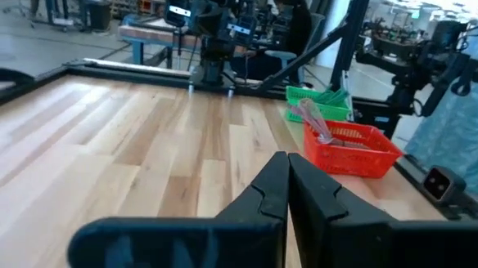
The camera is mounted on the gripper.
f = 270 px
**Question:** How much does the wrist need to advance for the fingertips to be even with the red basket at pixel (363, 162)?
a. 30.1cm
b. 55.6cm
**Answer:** a

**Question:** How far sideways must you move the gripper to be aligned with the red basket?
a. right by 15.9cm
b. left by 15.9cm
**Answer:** a

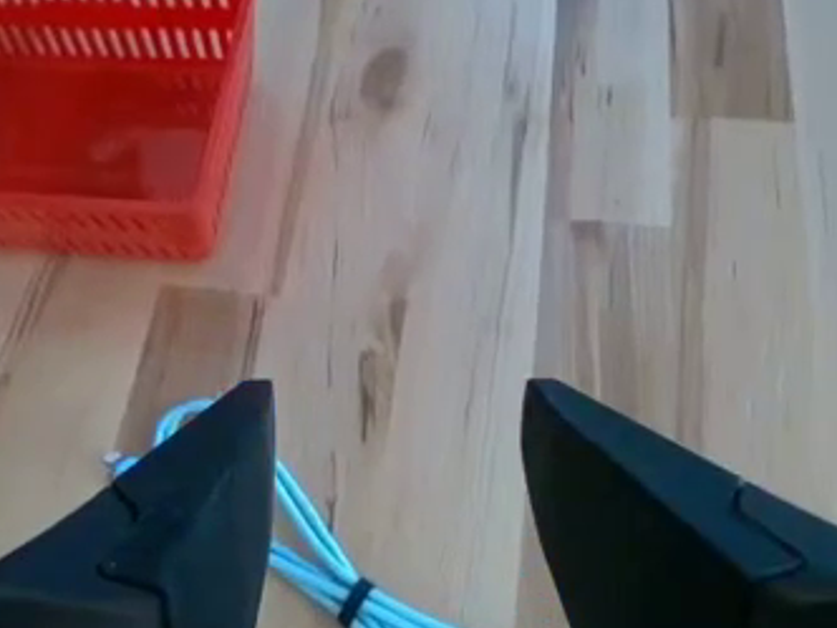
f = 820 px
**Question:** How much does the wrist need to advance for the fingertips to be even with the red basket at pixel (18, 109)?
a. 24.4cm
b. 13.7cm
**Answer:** a

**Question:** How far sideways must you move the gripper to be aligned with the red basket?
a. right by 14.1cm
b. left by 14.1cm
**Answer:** b

